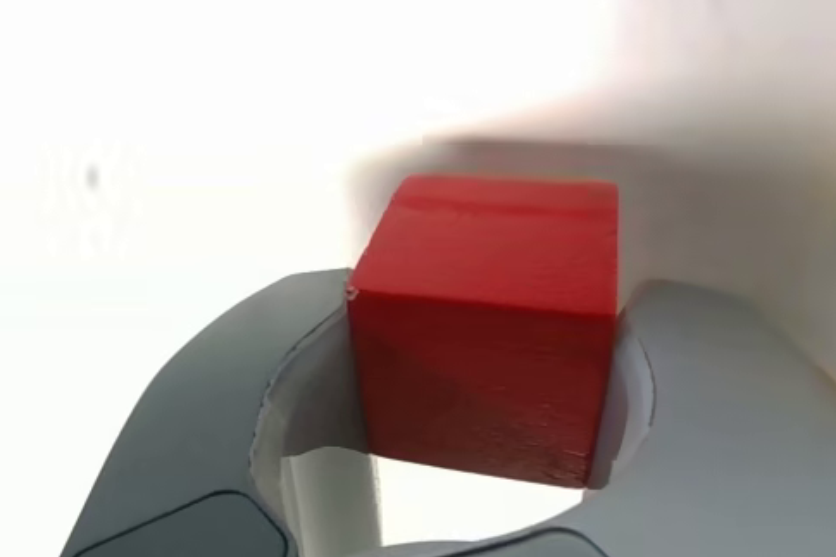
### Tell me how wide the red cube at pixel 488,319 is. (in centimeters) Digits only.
4

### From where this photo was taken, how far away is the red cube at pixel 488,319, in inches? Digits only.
4

